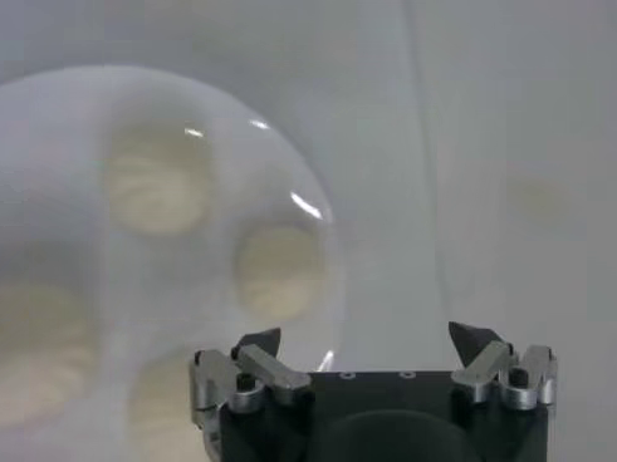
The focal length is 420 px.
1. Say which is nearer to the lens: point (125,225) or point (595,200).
point (125,225)
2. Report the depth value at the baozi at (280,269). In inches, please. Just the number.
15.3
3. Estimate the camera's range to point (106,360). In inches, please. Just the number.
11.5
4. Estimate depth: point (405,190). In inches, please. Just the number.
17.5
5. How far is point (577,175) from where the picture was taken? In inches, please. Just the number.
15.6
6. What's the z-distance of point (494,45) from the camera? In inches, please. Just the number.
17.7
